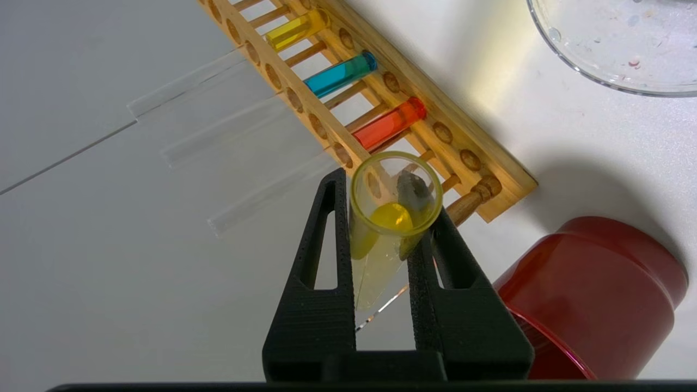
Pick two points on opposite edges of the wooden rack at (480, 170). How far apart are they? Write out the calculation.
Real size: about 9.2 cm
Edges: (320, 143), (402, 56)
Size in pixels = sqrt((402 - 320)^2 + (143 - 56)^2) = 120 px
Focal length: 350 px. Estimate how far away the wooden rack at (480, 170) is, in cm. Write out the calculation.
Distance = focal length * real size / size in pixels = 350 * 9.2 / 120 = 26.8 cm
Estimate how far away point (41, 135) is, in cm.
45.8
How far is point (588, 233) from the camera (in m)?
0.202
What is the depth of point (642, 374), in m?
0.272
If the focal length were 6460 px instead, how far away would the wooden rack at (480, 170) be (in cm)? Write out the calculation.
Distance = focal length * real size / size in pixels = 6460 * 9.2 / 120 = 495.3 cm
